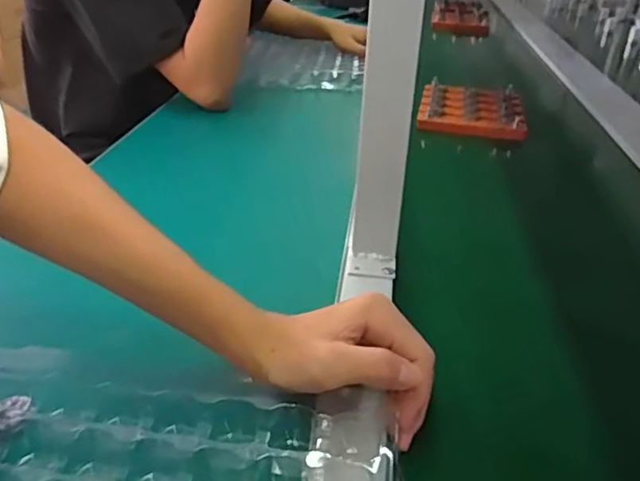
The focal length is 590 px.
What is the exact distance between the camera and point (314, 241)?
80.3 cm

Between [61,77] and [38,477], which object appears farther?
[61,77]

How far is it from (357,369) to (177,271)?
4.46 inches

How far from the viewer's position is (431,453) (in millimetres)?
822

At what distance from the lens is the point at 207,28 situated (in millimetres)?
811

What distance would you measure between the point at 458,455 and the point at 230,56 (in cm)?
63.6

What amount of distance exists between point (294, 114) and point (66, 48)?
1.175 ft

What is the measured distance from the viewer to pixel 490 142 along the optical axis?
84.2 centimetres

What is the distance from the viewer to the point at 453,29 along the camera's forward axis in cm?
159.7

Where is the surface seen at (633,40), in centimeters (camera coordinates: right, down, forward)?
(78.7, -50.3, 149.3)

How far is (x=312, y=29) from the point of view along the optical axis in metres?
1.200

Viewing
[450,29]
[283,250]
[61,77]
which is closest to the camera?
[283,250]

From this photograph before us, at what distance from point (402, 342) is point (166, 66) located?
0.621 m

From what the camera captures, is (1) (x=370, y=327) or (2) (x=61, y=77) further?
(2) (x=61, y=77)

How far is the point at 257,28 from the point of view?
49.61 inches

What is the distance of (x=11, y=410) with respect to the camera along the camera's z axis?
0.331 meters

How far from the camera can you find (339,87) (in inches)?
38.20

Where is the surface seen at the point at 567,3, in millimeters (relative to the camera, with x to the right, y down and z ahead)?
(828, -791, 1985)

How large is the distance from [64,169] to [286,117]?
0.548 meters

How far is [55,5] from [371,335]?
769mm

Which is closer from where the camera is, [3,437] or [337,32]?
[3,437]

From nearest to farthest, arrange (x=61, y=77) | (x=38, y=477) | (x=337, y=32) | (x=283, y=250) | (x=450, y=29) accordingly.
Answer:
(x=38, y=477), (x=283, y=250), (x=61, y=77), (x=337, y=32), (x=450, y=29)

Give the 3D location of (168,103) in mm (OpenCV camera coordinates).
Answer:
(-217, -196, 852)
